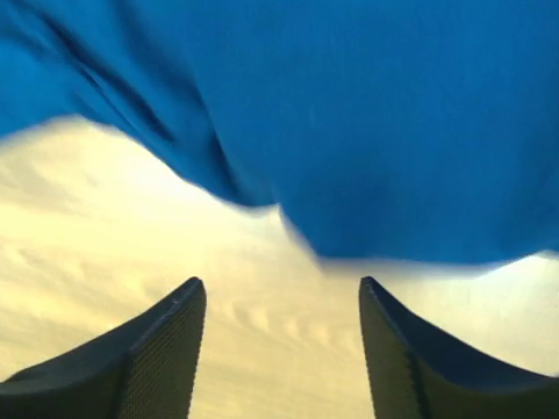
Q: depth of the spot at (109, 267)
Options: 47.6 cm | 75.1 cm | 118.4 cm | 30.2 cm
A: 30.2 cm
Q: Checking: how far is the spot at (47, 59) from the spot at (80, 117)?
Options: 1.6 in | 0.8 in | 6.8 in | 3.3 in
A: 1.6 in
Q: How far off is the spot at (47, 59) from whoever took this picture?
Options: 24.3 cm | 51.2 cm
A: 24.3 cm
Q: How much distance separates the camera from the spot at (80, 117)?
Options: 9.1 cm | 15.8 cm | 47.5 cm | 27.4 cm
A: 27.4 cm
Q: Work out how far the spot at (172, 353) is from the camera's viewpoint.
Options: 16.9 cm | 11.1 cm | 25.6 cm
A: 11.1 cm
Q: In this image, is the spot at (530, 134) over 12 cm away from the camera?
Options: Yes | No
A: Yes
